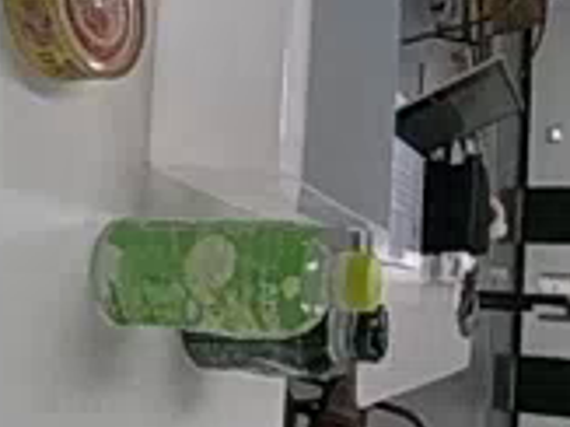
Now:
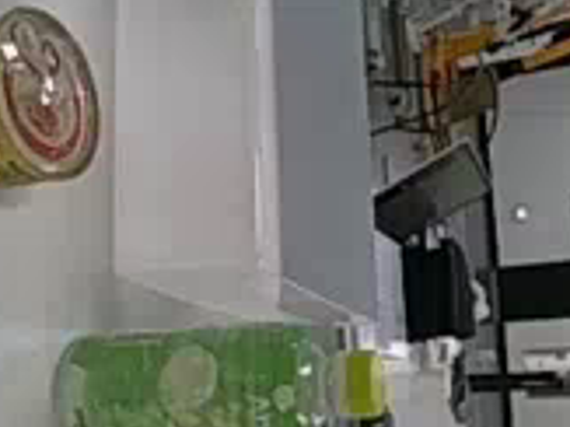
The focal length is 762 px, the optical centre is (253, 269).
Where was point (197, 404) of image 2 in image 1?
[216, 286]
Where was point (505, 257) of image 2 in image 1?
[534, 177]
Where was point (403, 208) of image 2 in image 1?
[429, 121]
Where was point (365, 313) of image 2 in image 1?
[379, 221]
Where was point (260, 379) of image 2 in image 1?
[272, 269]
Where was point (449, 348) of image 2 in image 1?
[462, 262]
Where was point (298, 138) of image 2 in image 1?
[331, 47]
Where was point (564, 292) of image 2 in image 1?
out of view
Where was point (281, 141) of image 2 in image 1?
[314, 49]
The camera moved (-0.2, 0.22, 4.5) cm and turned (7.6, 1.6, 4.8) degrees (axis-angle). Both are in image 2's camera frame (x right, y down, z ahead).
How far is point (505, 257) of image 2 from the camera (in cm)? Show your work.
Same point in image 1: (534, 177)
Lens distortion: small
Corrected for the turn = (534, 177) rotated by (-7.6, -1.6, -4.8) degrees = (503, 257)
Shift in x = 503 - 505 = -2 px, too small to triangulate
Estimated depth ≈ 818.0 cm
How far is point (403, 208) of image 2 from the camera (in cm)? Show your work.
Same point in image 1: (429, 121)
Lens distortion: small
Corrected for the turn = (429, 121) rotated by (-7.6, -1.6, -4.8) degrees = (395, 211)
Shift in x = 395 - 403 = -8 px, too small to triangulate
Estimated depth ≈ 145.5 cm
